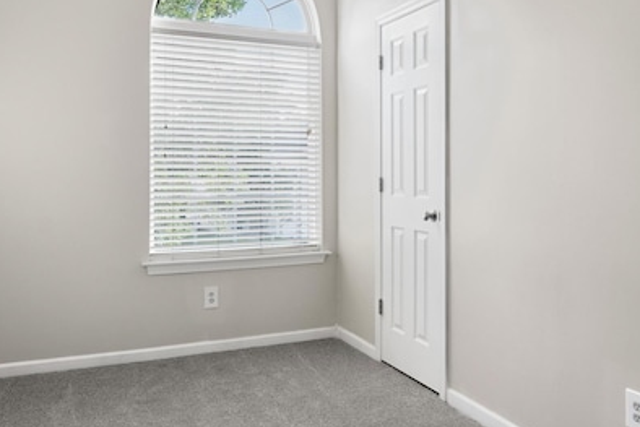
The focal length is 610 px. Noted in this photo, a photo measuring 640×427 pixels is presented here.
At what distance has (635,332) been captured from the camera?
2.09m

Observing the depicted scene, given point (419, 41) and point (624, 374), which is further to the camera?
point (419, 41)

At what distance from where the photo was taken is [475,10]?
2.77 m

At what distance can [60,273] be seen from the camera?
138 inches

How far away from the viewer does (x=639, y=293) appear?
2.07 meters

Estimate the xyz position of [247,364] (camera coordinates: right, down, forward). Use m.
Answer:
(-0.42, 0.87, 3.61)

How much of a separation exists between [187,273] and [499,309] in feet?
6.30

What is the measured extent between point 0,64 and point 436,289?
262 cm

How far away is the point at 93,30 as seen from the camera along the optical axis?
3.47 meters

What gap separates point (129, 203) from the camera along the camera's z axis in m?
3.62

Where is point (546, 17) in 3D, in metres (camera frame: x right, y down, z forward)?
(0.90, -0.78, 2.39)

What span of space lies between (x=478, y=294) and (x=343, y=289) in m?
1.40

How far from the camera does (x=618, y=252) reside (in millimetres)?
2142

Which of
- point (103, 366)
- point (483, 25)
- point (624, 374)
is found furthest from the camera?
point (103, 366)

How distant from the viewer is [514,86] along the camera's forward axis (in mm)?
2568

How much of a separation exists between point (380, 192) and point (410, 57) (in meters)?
0.81

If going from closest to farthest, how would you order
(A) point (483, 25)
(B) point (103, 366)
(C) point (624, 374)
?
(C) point (624, 374)
(A) point (483, 25)
(B) point (103, 366)

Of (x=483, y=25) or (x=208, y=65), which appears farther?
(x=208, y=65)

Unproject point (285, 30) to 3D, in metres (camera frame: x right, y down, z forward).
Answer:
(-0.23, -1.22, 4.00)

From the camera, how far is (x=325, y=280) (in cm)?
416

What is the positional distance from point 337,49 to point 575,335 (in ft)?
8.16

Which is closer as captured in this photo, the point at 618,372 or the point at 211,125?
the point at 618,372

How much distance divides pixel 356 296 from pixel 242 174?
1.07 metres
